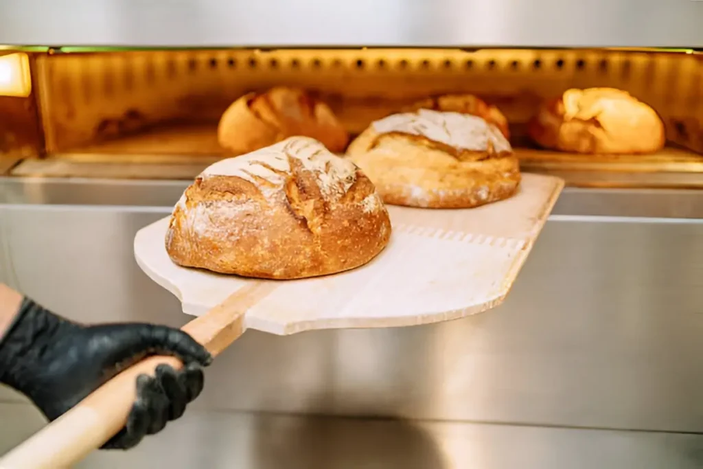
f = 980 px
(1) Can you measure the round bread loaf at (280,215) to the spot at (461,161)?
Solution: Roughly 0.32 metres.
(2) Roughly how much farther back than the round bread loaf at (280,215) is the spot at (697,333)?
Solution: Roughly 0.24 metres.
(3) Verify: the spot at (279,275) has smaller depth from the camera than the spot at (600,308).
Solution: Yes.
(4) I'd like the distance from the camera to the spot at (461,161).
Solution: Roughly 1.28 metres.
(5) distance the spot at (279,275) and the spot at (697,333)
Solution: Roughly 0.60 metres.
